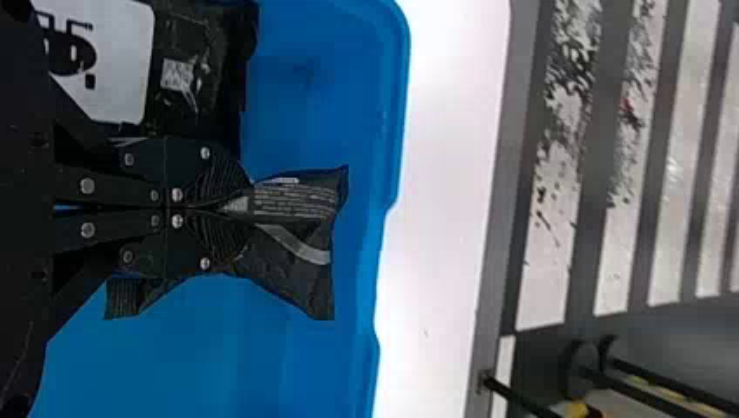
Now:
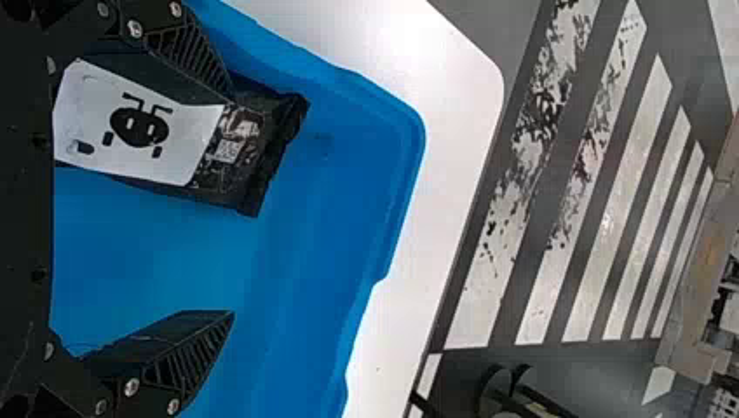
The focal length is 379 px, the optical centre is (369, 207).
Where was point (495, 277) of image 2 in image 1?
[557, 247]
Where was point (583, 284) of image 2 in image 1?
[659, 240]
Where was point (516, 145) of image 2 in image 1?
[551, 102]
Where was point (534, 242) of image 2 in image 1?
[593, 203]
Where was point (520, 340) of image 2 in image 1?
[599, 310]
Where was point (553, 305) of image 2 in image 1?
[629, 267]
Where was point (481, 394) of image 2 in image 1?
[568, 373]
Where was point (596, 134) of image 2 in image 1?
[640, 74]
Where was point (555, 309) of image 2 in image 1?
[632, 271]
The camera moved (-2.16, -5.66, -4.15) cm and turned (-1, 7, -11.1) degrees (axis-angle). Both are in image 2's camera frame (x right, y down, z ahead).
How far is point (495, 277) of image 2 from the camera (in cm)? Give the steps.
Same point in image 1: (557, 247)
Lens distortion: small
Corrected for the turn = (557, 247) rotated by (1, -7, 11.1) degrees = (492, 268)
Parallax in y = 268 - 277 = -9 px, too small to triangulate
Estimated depth ≈ 199.4 cm
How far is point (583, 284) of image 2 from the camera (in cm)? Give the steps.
Same point in image 1: (659, 240)
Lens distortion: small
Corrected for the turn = (659, 240) rotated by (1, -7, 11.1) degrees = (581, 278)
Parallax in y = 278 - 284 = -6 px, too small to triangulate
Estimated depth ≈ 281.4 cm
